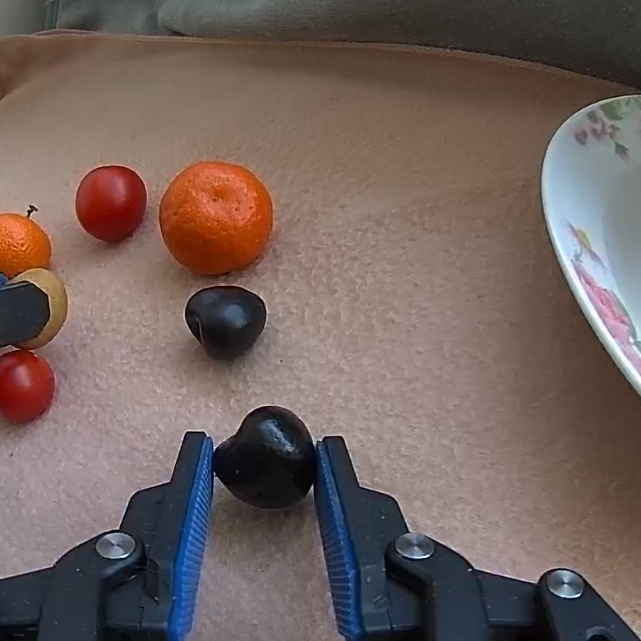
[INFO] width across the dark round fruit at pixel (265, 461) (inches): 0.9
